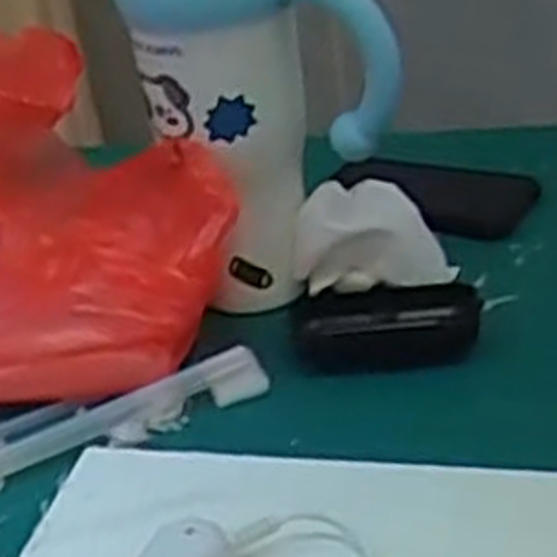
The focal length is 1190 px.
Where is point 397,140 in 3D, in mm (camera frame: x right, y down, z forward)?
(89, -102, 890)

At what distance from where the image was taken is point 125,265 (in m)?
0.67

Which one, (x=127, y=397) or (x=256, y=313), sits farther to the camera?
(x=256, y=313)

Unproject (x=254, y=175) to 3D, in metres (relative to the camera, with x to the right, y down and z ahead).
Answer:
(-0.014, -0.059, 0.700)

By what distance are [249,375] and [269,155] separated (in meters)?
0.13

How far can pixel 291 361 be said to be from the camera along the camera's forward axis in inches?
26.46

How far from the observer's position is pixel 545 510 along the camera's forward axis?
543mm

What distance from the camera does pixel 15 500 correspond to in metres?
0.61

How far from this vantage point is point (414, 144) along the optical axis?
89.0cm

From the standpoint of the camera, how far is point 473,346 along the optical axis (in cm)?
67.2

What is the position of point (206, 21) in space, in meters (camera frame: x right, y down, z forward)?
(-0.038, -0.137, 0.653)

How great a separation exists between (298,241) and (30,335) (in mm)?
170

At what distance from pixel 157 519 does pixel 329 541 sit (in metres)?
0.09

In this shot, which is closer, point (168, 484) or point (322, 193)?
point (168, 484)

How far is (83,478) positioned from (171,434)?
2.44 inches

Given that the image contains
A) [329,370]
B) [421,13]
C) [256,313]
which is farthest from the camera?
[421,13]

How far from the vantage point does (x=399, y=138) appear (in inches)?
35.07

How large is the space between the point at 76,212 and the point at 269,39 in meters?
0.15

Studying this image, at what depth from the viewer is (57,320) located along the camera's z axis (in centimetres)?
66.6

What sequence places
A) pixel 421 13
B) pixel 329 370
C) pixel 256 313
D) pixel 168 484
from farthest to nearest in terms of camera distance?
pixel 421 13 > pixel 256 313 > pixel 329 370 > pixel 168 484

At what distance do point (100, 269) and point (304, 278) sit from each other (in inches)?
5.09

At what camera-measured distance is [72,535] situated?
0.56m

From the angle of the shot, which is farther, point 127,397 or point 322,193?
point 322,193
